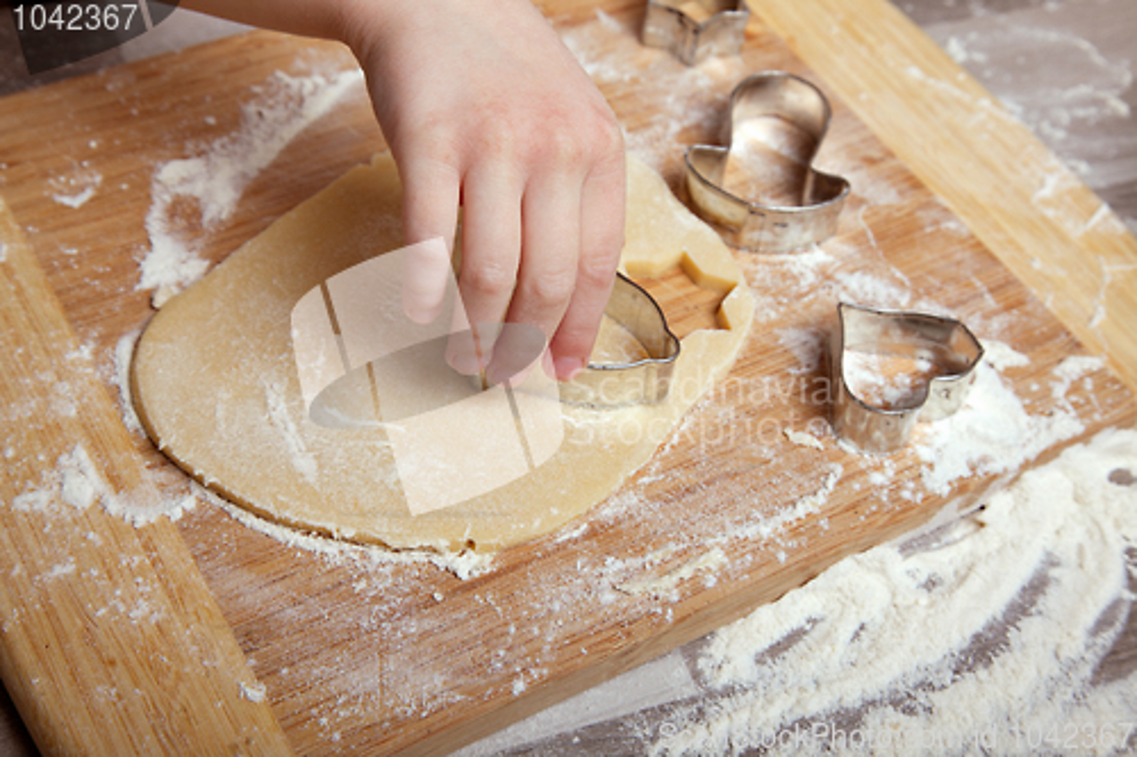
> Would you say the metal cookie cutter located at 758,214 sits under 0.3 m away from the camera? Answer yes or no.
no
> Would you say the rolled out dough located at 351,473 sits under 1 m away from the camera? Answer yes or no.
yes
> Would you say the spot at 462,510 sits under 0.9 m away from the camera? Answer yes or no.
yes
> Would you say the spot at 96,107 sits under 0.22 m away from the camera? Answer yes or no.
no
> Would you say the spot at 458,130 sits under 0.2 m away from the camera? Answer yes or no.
no
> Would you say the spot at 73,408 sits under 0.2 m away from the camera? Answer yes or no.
no
